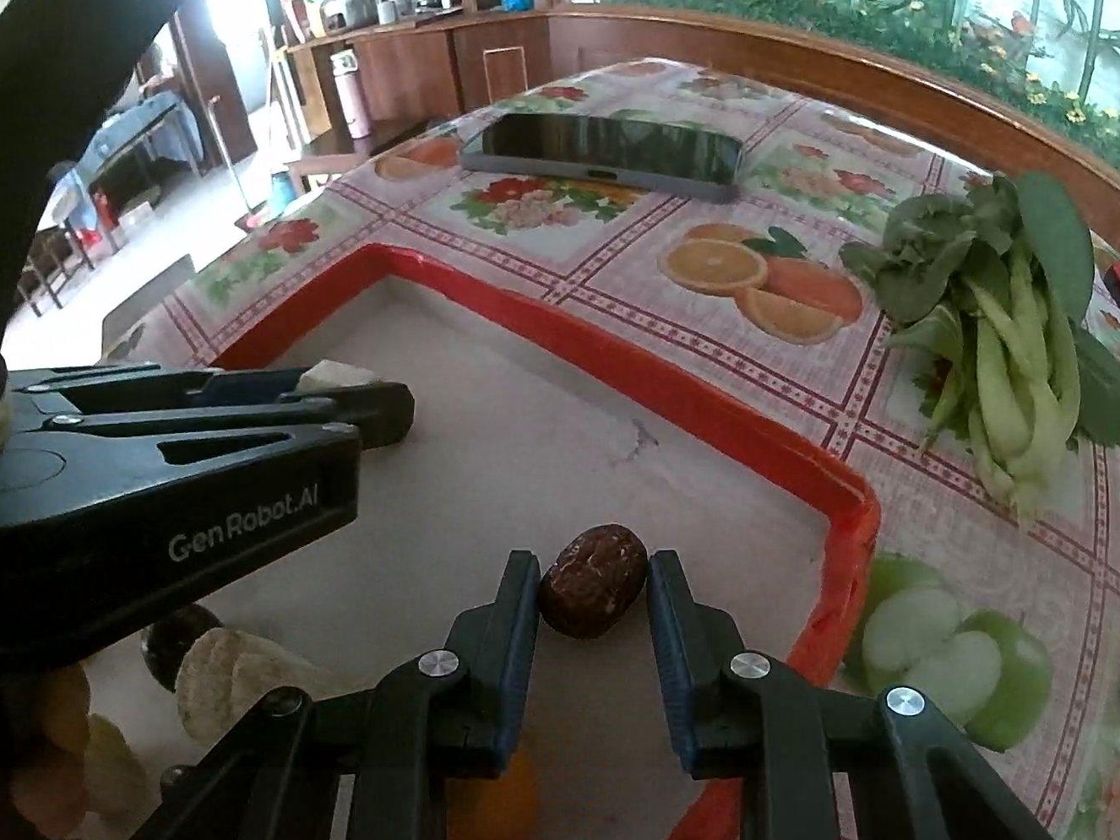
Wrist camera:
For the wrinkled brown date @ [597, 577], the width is 2.0 centimetres.
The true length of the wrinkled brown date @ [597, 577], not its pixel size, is 2.9 centimetres.
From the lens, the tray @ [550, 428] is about 15.9 centimetres away.
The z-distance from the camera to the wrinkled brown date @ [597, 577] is 11.2 centimetres.
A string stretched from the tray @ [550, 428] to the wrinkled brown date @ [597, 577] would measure 5.9 centimetres.
